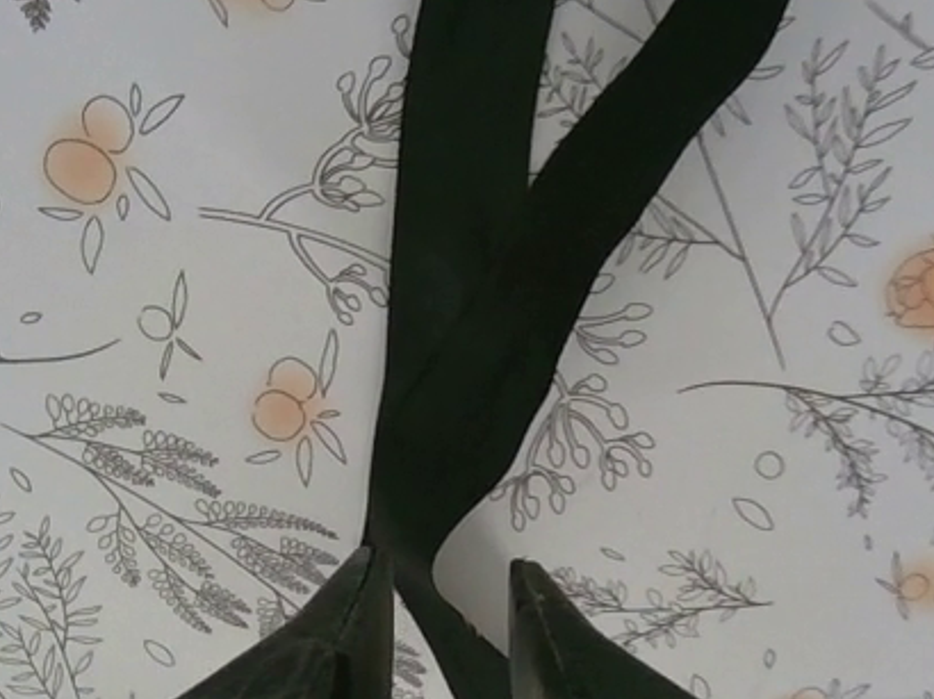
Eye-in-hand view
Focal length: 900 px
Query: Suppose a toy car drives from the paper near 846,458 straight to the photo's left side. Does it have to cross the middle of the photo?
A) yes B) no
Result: A) yes
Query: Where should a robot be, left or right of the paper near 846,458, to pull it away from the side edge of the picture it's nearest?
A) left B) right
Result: A) left
